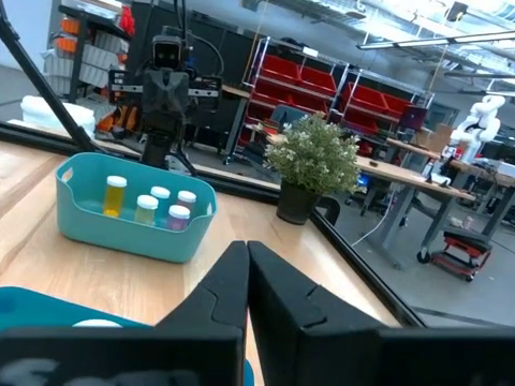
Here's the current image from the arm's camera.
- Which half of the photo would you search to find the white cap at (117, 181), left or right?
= left
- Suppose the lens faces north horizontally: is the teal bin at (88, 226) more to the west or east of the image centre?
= west
